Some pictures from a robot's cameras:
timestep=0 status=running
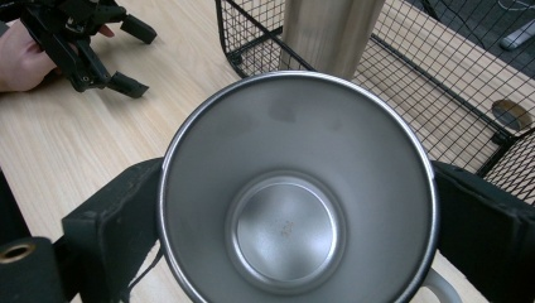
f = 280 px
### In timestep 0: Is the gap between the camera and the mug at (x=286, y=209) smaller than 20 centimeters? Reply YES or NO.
YES

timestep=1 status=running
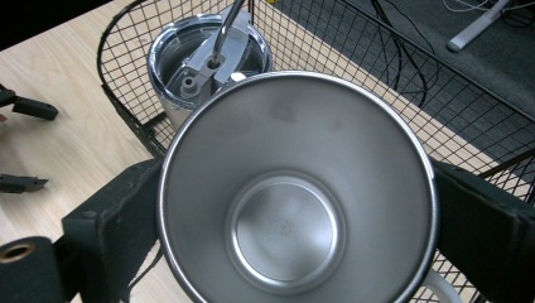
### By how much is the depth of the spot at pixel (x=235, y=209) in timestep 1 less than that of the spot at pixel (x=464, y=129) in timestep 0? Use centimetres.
22.8 centimeters

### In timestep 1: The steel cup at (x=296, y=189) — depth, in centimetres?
about 11.5 centimeters

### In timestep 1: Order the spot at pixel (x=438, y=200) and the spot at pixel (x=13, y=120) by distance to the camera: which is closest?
the spot at pixel (x=438, y=200)

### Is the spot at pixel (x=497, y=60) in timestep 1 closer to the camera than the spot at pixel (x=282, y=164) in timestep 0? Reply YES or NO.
NO

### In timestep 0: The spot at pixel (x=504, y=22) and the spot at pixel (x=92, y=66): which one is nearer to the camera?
the spot at pixel (x=92, y=66)

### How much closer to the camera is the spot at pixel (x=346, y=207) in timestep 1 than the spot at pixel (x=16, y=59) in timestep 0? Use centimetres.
18.8 centimeters

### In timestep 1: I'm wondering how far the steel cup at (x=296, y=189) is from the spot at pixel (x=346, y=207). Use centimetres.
about 2.1 centimeters

